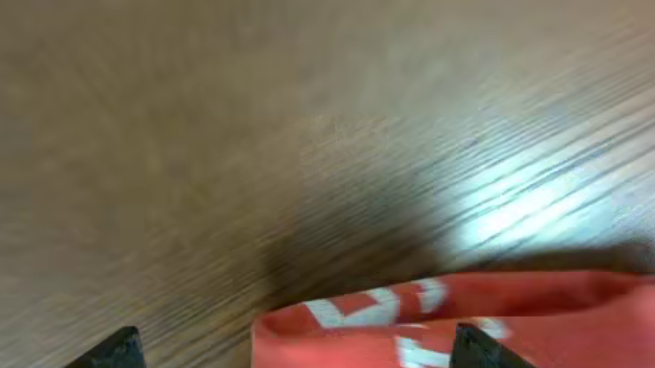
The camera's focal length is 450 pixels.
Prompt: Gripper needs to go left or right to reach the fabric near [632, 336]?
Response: Right.

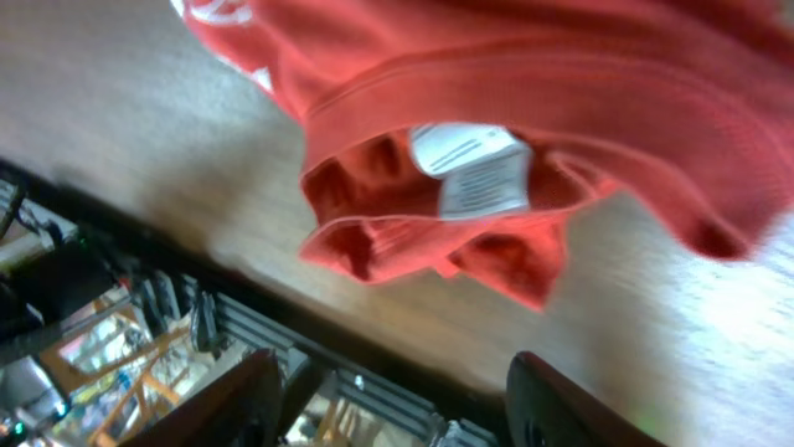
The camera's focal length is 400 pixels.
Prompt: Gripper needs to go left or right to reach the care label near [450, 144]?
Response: Right.

